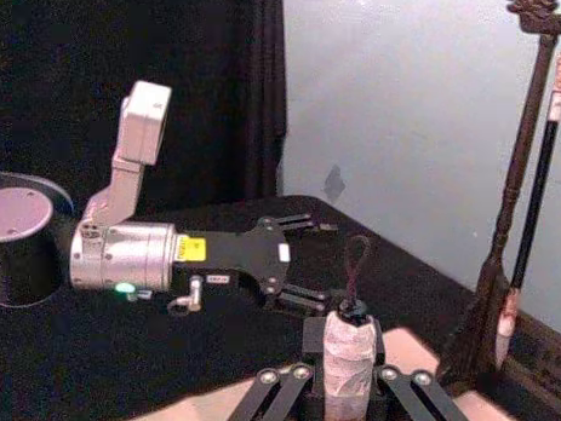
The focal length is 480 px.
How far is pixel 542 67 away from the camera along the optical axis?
13.14 inches

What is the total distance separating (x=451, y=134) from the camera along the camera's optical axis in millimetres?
628

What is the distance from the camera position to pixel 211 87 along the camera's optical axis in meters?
0.973

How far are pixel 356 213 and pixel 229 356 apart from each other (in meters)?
0.414

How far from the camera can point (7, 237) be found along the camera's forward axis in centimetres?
36.2

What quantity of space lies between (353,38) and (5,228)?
60.6 centimetres

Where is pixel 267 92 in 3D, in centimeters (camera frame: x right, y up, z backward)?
(-2.7, 25.0, -100.1)

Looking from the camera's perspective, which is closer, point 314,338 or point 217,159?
point 314,338

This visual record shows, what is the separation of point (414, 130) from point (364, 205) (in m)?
0.188

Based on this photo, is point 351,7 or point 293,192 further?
point 293,192

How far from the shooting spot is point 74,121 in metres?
0.861

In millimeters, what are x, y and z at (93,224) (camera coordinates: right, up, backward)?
(-143, -10, -380)

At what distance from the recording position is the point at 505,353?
0.394 metres

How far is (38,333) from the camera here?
558mm

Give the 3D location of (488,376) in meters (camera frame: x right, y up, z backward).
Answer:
(0.206, -0.164, -0.464)

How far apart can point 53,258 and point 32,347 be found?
0.631ft

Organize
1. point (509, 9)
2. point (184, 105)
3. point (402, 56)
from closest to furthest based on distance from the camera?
point (509, 9) → point (402, 56) → point (184, 105)

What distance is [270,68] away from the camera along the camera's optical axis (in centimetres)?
98.8

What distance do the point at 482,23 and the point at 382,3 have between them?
0.198 m

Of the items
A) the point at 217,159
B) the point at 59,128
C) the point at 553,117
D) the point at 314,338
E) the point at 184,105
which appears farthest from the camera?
the point at 217,159

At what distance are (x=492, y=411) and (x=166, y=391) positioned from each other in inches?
11.86

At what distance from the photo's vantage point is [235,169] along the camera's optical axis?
106.4cm

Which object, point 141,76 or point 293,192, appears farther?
point 293,192
